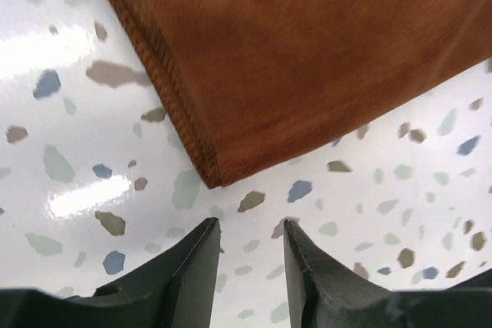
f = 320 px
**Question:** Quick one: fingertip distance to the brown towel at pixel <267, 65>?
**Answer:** 8.3 centimeters

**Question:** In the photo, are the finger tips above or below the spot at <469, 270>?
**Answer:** above

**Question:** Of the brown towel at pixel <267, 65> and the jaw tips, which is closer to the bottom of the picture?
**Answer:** the jaw tips

